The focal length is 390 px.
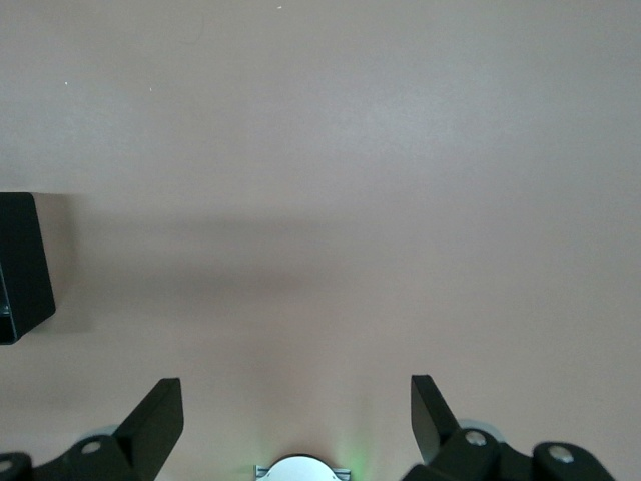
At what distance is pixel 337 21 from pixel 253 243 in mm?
371

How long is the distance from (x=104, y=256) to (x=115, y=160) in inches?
6.62

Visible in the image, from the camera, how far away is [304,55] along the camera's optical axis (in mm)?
594

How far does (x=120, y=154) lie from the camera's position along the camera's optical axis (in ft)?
2.093

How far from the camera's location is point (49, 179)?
652 millimetres

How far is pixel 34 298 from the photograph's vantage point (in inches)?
25.07

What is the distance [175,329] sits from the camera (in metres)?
0.700

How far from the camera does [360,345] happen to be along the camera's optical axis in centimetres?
69.0

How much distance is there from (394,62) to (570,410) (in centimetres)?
68.3

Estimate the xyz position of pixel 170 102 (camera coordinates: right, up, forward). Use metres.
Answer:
(-0.244, 0.223, 0.617)

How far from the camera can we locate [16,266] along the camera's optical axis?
1.960ft

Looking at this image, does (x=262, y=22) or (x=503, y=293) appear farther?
(x=503, y=293)

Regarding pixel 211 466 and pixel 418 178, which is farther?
pixel 211 466

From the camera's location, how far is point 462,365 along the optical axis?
2.263ft

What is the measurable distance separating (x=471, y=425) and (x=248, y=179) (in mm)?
599

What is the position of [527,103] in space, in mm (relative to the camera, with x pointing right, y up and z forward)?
(316, 214, 595)

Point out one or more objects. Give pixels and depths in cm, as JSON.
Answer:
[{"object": "box", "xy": [19, 265], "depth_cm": 60.5}]

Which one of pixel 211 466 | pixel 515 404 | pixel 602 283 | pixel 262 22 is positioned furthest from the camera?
pixel 211 466
